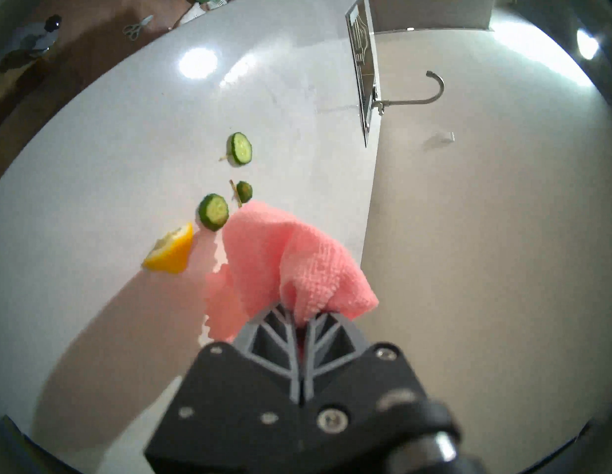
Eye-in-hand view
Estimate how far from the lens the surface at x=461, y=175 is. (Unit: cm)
114.4 centimeters
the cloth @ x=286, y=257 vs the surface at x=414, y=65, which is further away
the surface at x=414, y=65
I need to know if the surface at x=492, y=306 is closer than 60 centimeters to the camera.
no
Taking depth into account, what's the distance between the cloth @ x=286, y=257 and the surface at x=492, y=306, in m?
1.031 meters
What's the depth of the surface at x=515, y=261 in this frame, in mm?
860 millimeters
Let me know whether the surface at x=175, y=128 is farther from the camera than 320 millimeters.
no
